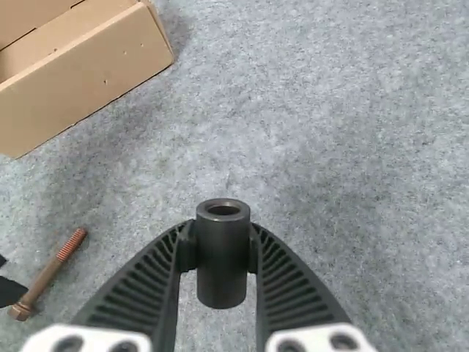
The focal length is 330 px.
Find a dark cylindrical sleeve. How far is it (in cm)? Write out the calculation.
Position in the image: (221, 253)
Edges: (223, 198), (223, 308)
Size in pixels = 308 - 198 = 110 px
Actual size ≈ 4.3 cm
Distance = focal length × actual size / size in pixels = 330 × 4.3 / 110 = 12.9 cm
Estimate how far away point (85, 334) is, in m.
0.073
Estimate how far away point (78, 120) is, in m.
0.327
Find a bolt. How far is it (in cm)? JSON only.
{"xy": [47, 275], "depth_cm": 24.8}
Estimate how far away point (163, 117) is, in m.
0.307
